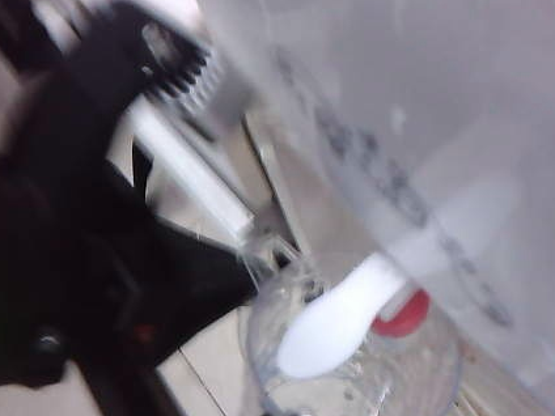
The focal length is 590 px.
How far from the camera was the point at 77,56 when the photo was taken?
0.186 m

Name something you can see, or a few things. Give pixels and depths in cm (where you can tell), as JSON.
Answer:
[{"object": "white vertical switch", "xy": [393, 275], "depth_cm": 15.7}, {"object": "lever", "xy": [356, 301]}, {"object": "hot water outlet", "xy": [398, 312]}]

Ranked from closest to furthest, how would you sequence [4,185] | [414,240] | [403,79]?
[403,79], [414,240], [4,185]

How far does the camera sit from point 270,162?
0.243 m

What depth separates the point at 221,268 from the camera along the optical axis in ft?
0.760

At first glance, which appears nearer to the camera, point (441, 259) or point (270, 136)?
point (441, 259)

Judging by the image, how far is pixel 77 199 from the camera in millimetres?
201

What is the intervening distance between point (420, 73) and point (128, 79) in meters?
0.101

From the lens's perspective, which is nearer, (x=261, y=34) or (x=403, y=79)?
(x=403, y=79)

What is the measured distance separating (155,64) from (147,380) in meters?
0.094

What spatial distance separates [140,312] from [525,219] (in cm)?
12.6

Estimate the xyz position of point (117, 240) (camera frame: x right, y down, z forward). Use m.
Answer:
(-0.057, 0.011, 0.219)

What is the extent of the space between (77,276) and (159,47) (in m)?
0.073

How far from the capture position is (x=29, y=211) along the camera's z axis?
0.200 m

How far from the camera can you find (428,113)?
9.8 cm

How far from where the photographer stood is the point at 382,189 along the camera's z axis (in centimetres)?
13.8

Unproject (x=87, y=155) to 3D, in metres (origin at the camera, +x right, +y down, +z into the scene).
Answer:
(-0.058, -0.016, 0.189)

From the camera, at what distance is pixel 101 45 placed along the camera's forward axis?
0.181 metres
